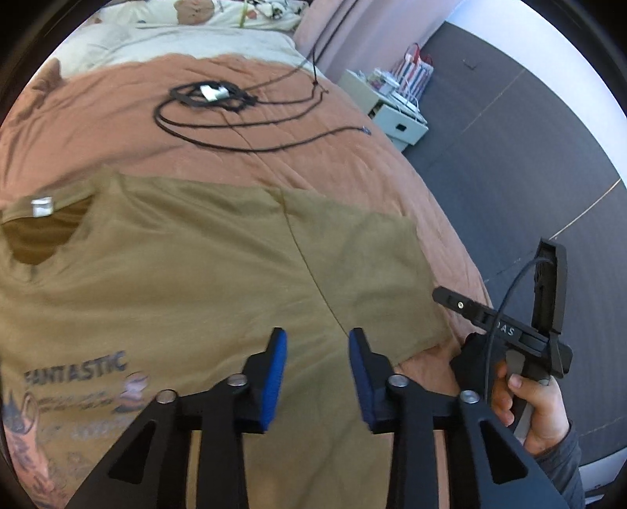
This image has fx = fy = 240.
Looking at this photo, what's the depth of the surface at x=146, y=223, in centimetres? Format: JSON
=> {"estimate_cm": 16.9}
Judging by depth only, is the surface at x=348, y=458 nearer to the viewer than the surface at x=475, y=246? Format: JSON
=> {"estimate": true}
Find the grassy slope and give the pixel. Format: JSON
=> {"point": null}
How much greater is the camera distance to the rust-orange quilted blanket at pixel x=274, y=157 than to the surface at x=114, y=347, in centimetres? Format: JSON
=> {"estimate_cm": 13.6}
